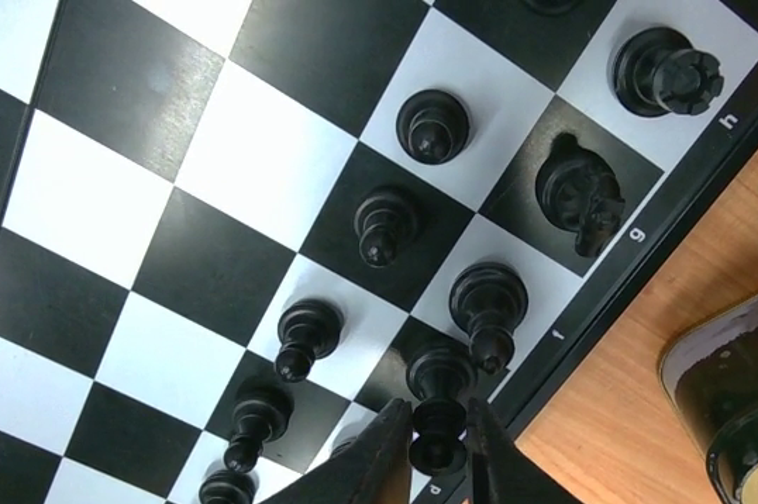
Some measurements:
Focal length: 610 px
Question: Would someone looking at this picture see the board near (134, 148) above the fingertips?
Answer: Yes.

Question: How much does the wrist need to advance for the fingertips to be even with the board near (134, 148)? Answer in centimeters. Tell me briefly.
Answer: Around 3.8 cm forward.

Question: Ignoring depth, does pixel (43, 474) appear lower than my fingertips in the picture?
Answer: Yes.

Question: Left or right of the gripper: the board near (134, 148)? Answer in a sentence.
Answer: For the board near (134, 148), it's left.

